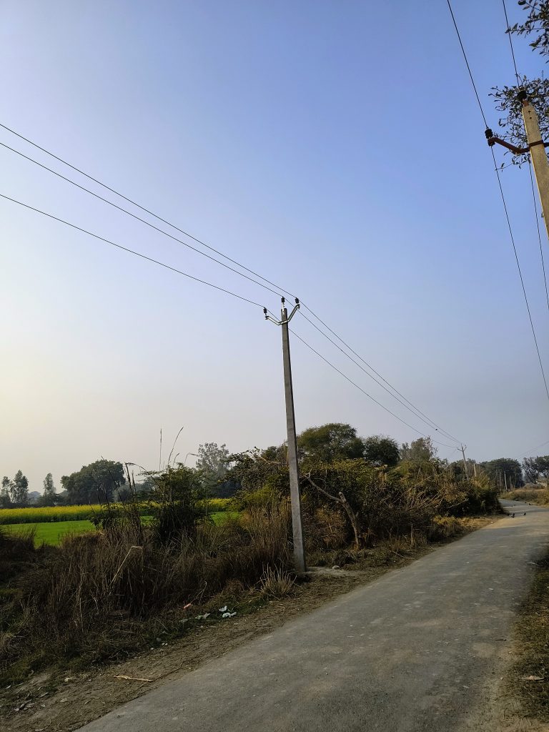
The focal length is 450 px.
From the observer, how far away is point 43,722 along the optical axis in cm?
477

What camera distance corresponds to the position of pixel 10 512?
1660 inches

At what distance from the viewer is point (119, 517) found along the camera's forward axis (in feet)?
37.7

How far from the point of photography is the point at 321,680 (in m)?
4.81

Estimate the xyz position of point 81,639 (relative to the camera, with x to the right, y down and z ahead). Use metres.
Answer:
(-2.93, 4.15, 6.89)

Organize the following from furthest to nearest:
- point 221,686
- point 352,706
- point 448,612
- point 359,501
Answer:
point 359,501 > point 448,612 > point 221,686 > point 352,706

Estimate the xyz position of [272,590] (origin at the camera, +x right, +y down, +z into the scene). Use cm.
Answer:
(-4, 493, 995)

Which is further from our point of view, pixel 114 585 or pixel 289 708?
pixel 114 585

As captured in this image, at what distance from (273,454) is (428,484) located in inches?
548

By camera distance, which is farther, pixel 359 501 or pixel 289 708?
pixel 359 501

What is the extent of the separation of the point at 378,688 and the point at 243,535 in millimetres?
8712

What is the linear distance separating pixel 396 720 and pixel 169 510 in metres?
10.5

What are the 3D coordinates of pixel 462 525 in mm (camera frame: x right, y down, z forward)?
(10709, 9042, 25828)

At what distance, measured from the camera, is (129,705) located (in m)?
4.80

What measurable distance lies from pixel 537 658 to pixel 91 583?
690cm

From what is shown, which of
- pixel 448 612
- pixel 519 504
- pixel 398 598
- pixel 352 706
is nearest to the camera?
pixel 352 706

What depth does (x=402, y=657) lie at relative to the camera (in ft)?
17.4

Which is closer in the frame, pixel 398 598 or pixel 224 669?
pixel 224 669

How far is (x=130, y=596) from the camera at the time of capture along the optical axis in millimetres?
8445

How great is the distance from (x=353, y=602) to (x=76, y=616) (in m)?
4.95

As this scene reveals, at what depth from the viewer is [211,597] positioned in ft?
31.9

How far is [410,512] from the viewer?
17781 millimetres

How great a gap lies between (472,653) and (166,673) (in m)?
3.76
